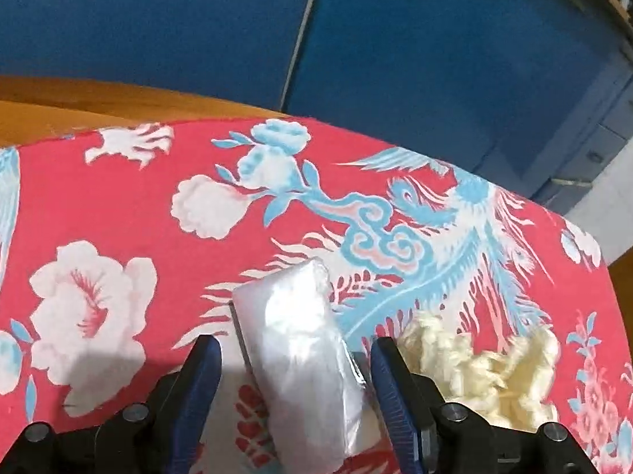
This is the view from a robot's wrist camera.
Operator: Would cropping away the left half of the photo leave the part of the red floral cloth located at column 35, row 283 in it?
Robot: no
Operator: Is the red floral cloth located at column 35, row 283 neither left of the centre nor in the exact middle of the photo?
Robot: no
